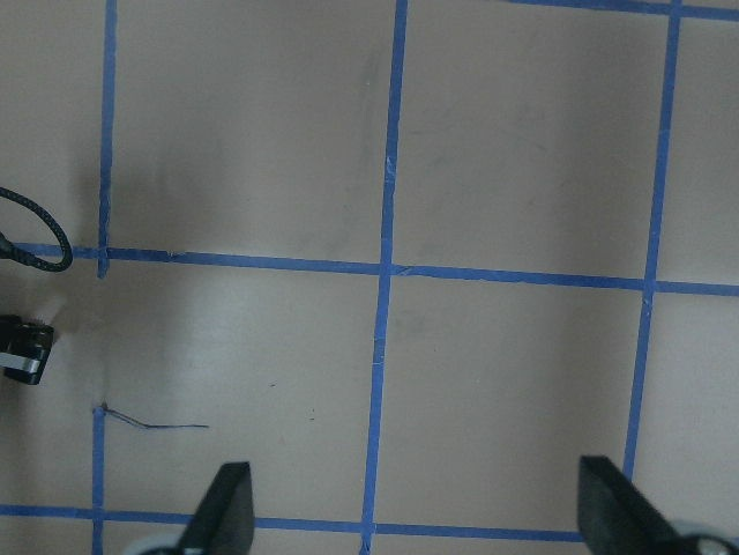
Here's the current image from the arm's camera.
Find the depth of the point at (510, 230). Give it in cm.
About 47.5 centimetres from the camera.

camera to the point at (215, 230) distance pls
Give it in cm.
About 46.8 centimetres from the camera.

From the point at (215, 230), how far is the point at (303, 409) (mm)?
I'd say 178 millimetres.

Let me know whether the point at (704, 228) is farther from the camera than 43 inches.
no

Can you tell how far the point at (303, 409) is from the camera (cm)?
48.6 centimetres.

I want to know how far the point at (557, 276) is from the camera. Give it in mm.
Roughly 481 millimetres from the viewpoint.

